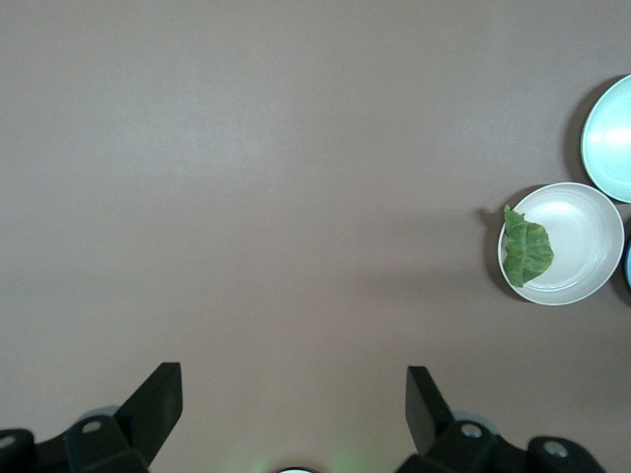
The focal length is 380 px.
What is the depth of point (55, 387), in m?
0.68
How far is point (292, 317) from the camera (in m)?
0.65
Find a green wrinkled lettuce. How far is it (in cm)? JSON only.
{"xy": [528, 250], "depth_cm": 61.5}
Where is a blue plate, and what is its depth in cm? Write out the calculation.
Position in the image: (605, 142)
Edges: (606, 92), (606, 193)
Apparent size = 193 - 92 = 101 px
Real size ≈ 15.1 cm
Distance = focal length × real size / apparent size = 380 × 15.1 / 101 = 56.8 cm
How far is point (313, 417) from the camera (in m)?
0.69
